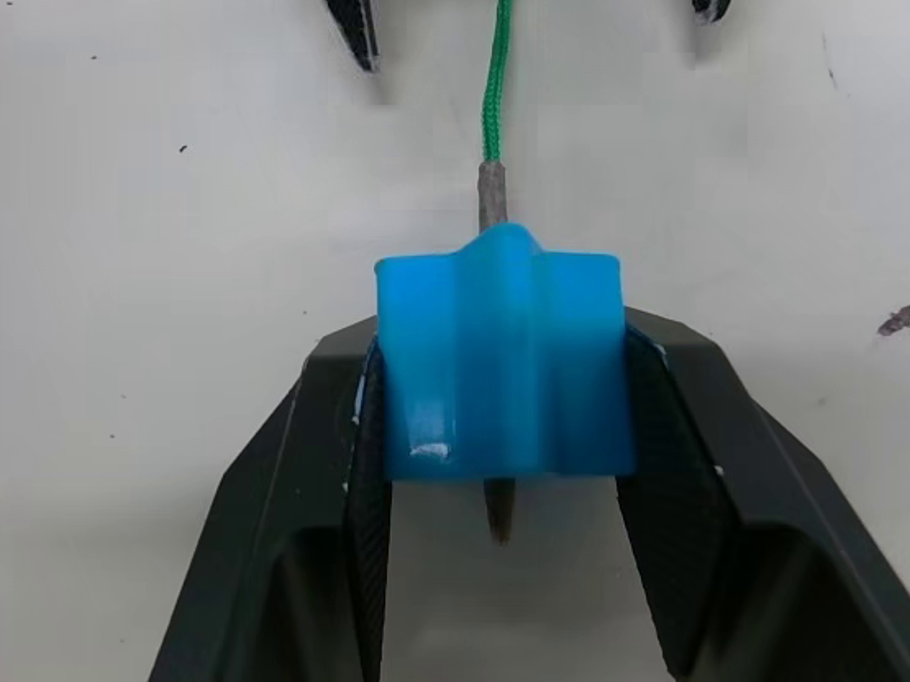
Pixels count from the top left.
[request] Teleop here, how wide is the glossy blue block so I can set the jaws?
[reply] 3.0 centimetres
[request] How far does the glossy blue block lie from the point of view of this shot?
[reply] 7.6 centimetres
